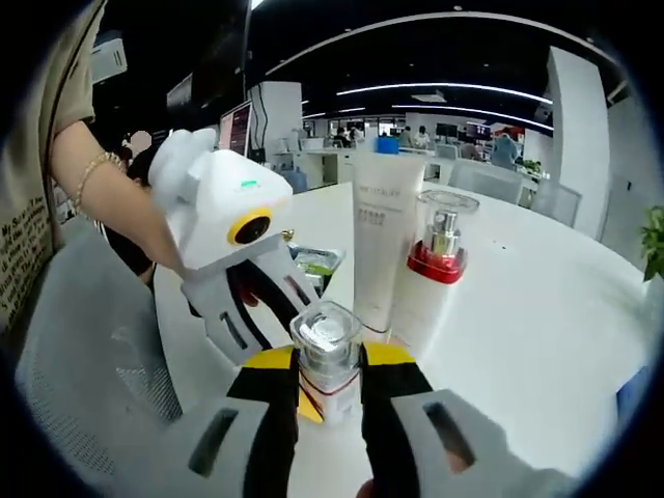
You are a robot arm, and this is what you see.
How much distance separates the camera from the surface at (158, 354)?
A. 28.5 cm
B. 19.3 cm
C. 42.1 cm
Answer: B.
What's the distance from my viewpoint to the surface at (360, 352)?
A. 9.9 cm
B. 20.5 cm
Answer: A.
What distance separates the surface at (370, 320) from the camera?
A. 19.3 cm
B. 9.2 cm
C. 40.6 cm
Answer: A.
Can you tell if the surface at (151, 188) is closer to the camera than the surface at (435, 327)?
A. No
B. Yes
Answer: B.
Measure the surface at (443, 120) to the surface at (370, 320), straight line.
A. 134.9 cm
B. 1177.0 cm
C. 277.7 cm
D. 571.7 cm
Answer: D.
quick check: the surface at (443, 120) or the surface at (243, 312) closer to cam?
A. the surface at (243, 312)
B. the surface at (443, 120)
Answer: A.
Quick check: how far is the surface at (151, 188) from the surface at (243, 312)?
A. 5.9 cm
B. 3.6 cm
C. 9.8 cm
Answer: C.
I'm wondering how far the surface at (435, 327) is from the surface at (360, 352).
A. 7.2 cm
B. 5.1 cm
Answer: A.
